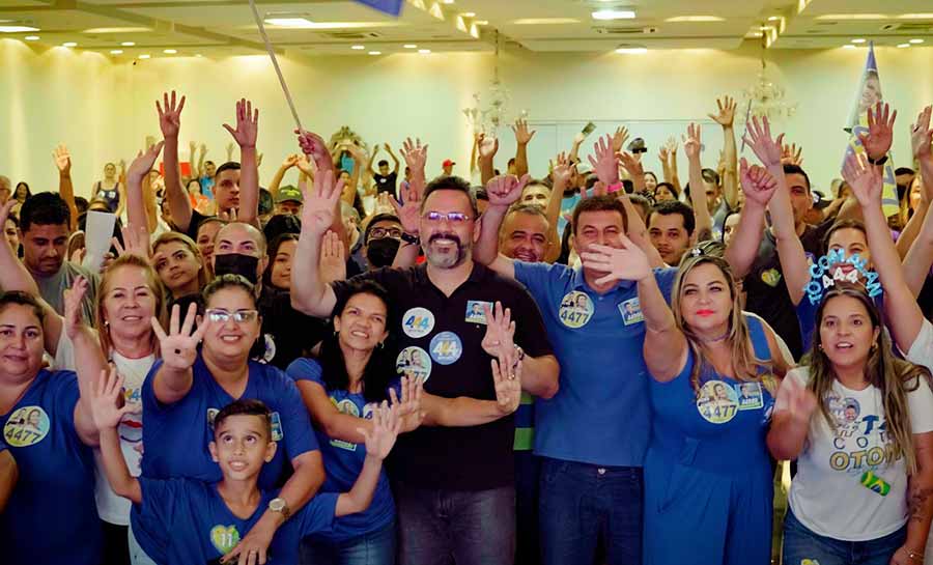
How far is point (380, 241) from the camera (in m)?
4.58
